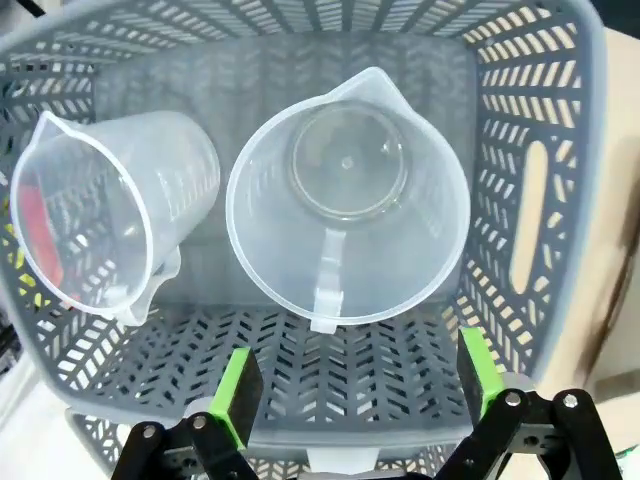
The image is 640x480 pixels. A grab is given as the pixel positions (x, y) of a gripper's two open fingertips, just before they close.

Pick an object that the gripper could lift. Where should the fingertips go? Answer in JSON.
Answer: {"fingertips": [[377, 159], [476, 144]]}

